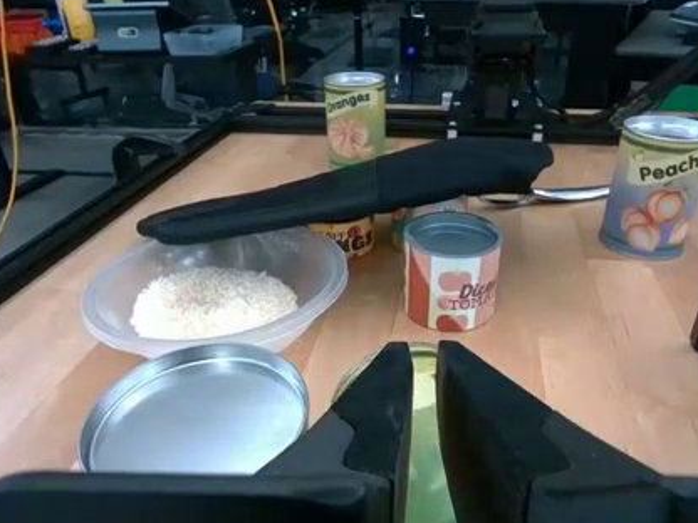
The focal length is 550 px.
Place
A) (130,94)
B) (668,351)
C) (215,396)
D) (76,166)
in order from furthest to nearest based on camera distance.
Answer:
(130,94) → (76,166) → (668,351) → (215,396)

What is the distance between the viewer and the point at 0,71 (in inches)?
81.85

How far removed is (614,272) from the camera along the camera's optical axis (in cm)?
41.1

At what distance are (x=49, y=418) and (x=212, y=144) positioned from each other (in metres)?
0.480

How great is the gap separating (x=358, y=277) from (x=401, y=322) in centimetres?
6.7

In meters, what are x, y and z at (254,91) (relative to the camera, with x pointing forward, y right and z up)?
(2.273, -0.390, 0.705)

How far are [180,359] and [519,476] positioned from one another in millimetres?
150

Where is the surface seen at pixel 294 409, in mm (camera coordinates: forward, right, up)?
(168, -17, -46)

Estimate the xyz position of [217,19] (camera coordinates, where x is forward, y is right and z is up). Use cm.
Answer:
(216.2, -51.7, 95.5)

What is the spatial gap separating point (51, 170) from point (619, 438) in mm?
3514

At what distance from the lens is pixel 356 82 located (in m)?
0.499

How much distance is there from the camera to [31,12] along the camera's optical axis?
2.115 metres

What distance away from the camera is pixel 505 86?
66.6cm

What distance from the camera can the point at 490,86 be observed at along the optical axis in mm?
670

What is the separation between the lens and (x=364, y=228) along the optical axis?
44.7cm

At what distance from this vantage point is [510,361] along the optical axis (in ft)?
1.073

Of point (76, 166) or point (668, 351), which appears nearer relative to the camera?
point (668, 351)

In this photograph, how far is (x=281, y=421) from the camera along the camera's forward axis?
0.535 ft

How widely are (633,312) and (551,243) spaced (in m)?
0.107

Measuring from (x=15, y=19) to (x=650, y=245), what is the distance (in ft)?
7.739

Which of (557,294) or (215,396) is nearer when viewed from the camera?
(215,396)

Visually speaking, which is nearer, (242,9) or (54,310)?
(54,310)

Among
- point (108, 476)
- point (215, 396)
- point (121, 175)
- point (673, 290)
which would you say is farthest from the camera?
point (121, 175)
